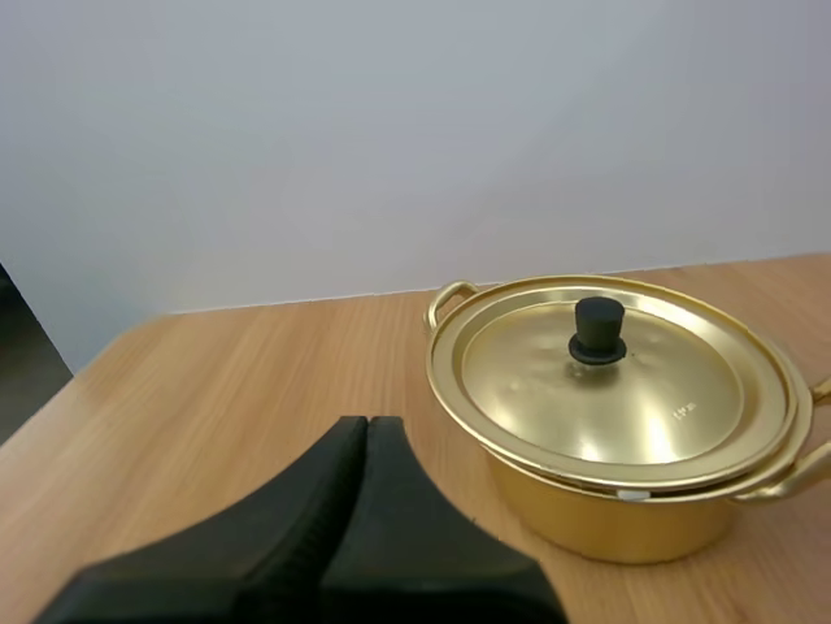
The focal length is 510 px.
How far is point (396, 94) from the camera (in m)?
0.413
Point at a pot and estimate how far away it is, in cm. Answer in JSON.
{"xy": [630, 412], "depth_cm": 22.4}
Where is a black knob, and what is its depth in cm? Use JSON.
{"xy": [595, 345], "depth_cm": 24.6}
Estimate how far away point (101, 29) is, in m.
0.391
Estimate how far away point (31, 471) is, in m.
0.343
